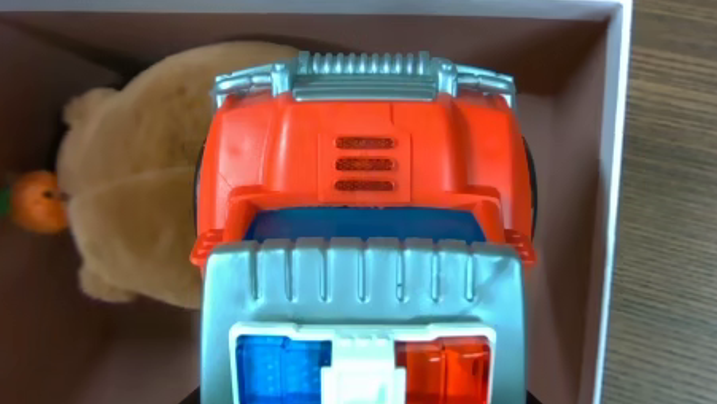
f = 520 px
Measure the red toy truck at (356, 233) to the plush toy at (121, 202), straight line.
11.0 cm

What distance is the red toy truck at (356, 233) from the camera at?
7.5 cm

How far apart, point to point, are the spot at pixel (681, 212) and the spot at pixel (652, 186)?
1.4 cm

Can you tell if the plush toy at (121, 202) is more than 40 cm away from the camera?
nope

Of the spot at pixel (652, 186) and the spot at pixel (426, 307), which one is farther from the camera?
the spot at pixel (652, 186)

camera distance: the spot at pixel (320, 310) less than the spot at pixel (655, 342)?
yep

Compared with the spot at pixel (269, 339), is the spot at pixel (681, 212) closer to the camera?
nope

